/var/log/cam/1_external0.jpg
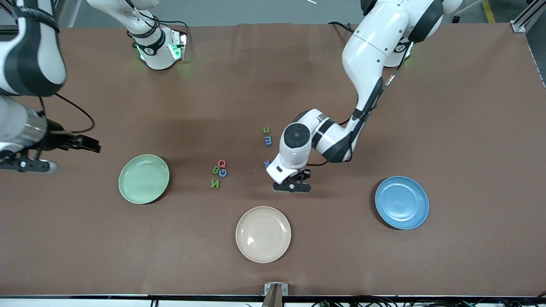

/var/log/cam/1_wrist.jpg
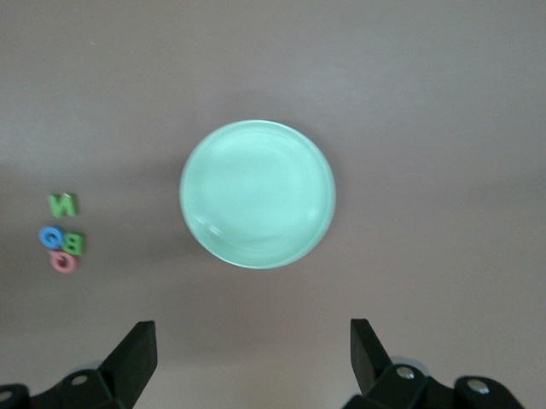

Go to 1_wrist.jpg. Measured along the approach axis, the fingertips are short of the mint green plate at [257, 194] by 29.6 centimetres.
